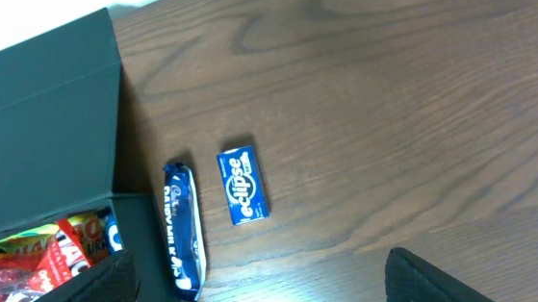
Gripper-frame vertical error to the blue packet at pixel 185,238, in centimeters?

down 14.3

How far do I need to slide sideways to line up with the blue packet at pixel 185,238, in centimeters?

left 7.6

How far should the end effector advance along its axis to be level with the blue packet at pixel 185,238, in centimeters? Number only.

19.4

